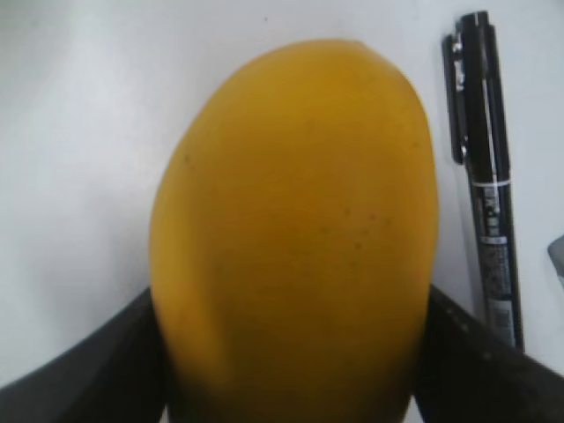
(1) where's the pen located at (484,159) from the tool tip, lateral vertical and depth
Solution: right 5.6 centimetres, then up 4.0 centimetres, then forward 2.4 centimetres
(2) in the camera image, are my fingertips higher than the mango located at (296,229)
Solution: no
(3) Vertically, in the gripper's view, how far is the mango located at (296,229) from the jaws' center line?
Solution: up 4.3 centimetres
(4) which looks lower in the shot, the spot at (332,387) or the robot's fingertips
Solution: the spot at (332,387)
